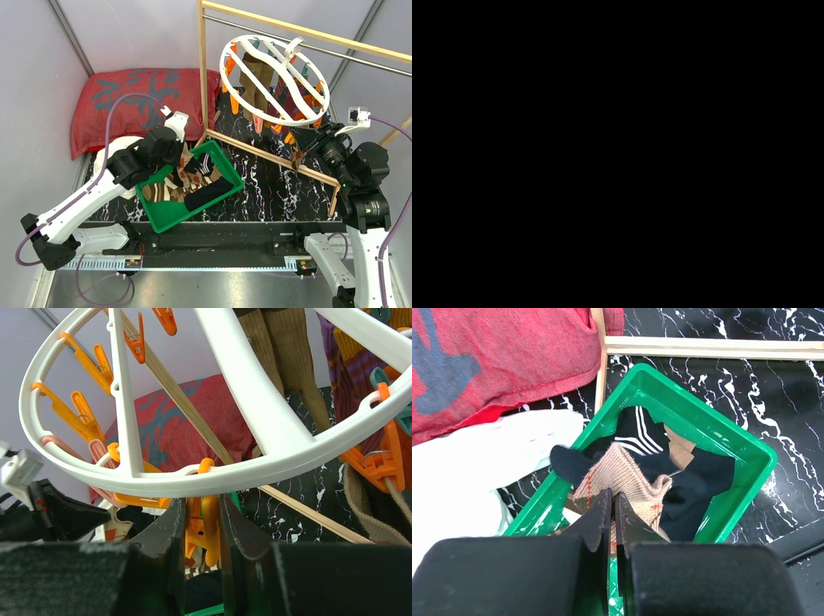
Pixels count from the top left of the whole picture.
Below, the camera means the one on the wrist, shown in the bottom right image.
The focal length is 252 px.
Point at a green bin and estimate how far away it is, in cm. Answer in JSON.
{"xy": [747, 454], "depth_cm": 38.1}
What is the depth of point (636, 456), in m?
0.38
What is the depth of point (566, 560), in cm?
3.3
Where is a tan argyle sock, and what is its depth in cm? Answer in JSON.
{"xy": [624, 476], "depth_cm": 14.5}
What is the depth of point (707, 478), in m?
0.38
